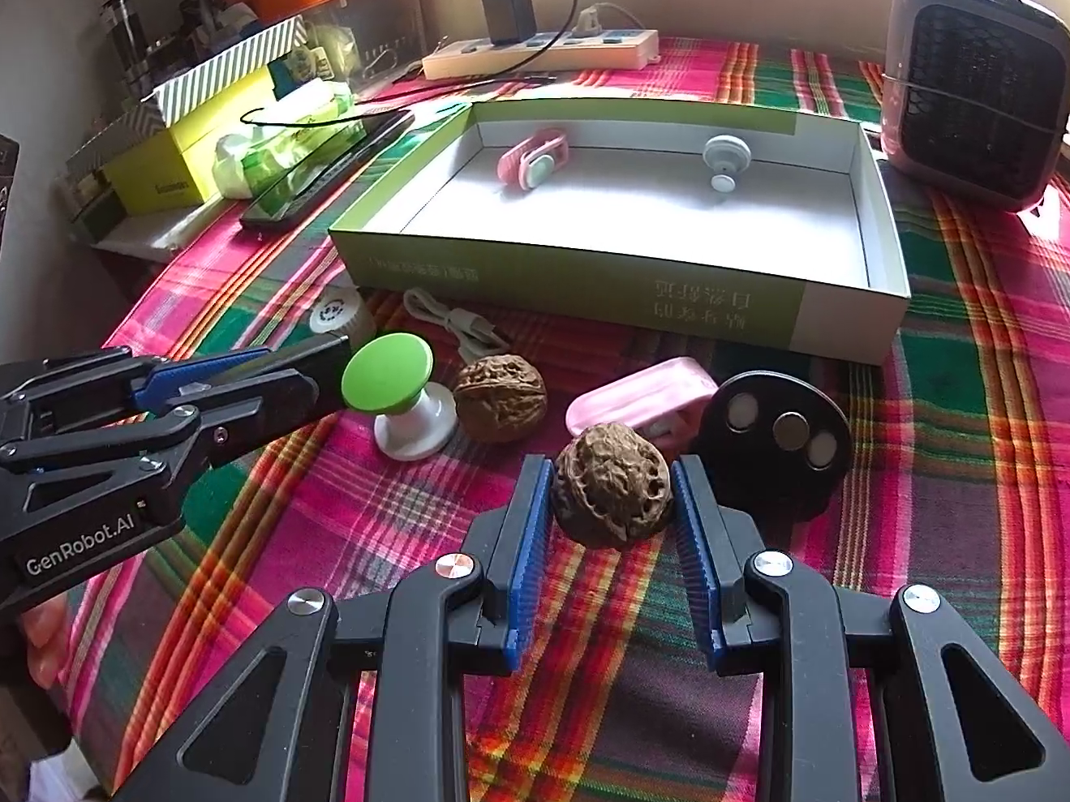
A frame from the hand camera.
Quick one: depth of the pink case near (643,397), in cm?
14.4 cm
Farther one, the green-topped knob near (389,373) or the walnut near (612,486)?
The green-topped knob
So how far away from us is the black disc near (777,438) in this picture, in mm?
133 mm
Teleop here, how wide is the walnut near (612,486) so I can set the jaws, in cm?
2.8 cm
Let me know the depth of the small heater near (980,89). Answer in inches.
7.4 in
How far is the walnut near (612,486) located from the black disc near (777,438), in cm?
5.4 cm
